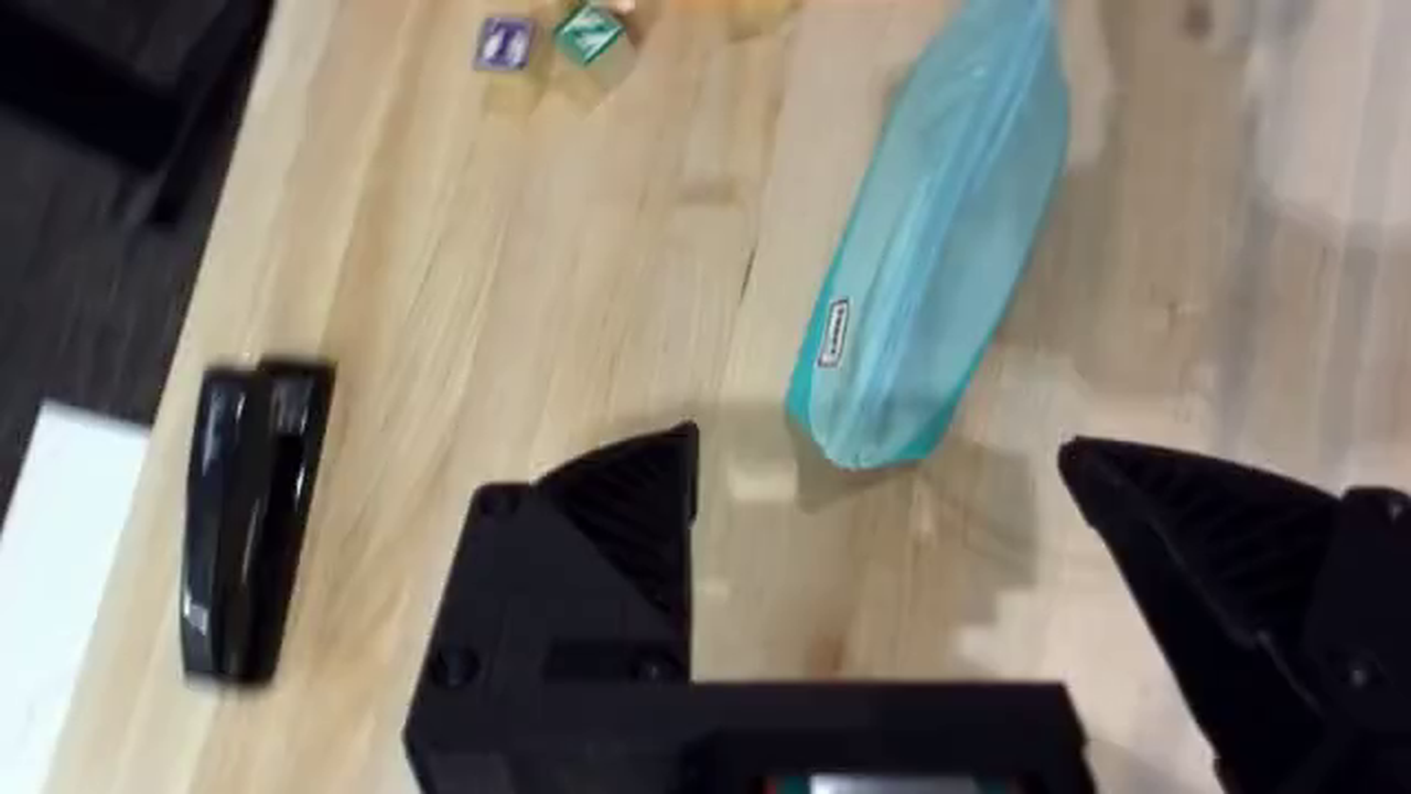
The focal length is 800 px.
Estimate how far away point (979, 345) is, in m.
0.373
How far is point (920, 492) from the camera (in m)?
0.402
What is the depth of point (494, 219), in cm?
44.9
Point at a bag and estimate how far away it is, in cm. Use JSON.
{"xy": [938, 243], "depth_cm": 32.1}
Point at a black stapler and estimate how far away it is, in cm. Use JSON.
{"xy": [252, 512], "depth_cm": 41.3}
